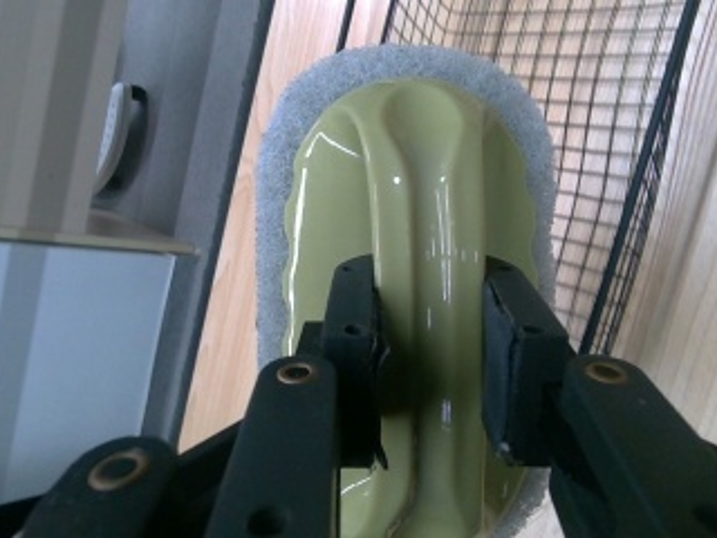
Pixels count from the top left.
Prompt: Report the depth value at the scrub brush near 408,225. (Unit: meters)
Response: Approx. 0.088 m.

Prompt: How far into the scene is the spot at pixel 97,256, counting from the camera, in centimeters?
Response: Approx. 129.4 cm.

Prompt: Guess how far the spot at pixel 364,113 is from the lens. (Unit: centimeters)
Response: Approx. 9.2 cm.

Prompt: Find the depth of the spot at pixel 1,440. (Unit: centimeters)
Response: Approx. 121.6 cm.

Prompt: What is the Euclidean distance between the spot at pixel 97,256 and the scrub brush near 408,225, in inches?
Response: Approx. 54.8 in.

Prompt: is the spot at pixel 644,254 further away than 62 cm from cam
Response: No.

